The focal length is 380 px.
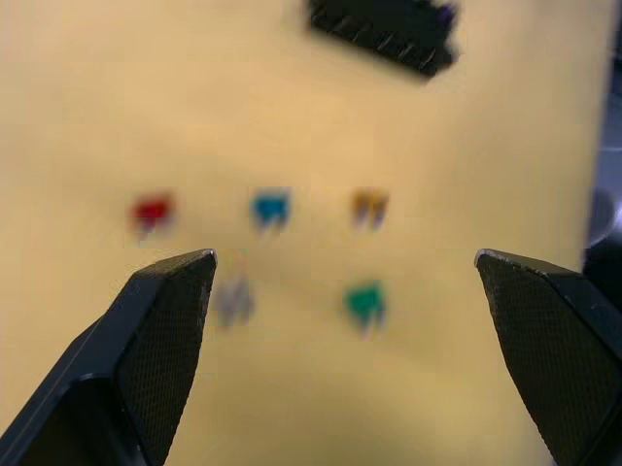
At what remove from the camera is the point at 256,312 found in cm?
17.4

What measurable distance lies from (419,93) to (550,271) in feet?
0.67

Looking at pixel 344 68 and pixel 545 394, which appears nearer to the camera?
pixel 545 394

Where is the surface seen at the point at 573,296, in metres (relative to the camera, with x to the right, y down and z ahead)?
(0.048, 0.013, 0.068)

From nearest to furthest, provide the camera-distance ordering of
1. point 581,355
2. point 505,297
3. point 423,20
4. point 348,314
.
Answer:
point 581,355, point 505,297, point 348,314, point 423,20

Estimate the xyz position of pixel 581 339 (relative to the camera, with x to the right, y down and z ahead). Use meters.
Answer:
(0.045, 0.019, 0.063)

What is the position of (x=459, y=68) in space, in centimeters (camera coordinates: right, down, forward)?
(10.6, -11.3, 27.1)

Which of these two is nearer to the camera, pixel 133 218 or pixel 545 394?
pixel 545 394

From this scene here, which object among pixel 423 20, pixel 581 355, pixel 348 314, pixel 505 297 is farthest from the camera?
pixel 423 20

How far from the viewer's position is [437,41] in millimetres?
246

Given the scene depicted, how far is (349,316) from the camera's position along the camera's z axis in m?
0.18

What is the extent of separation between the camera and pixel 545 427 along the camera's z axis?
2.85 inches

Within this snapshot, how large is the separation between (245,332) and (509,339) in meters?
0.11

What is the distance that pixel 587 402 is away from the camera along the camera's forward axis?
61 mm

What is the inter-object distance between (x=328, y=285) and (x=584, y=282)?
12.4cm

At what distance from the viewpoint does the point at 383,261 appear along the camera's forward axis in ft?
0.64

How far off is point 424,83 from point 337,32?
0.07 m

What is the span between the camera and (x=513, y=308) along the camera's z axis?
0.278ft

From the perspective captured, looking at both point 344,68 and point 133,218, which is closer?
point 133,218

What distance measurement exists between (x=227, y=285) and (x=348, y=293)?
0.06 meters

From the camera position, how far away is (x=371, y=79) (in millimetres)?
255

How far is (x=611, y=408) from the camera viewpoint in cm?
5.7

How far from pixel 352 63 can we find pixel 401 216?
119 millimetres
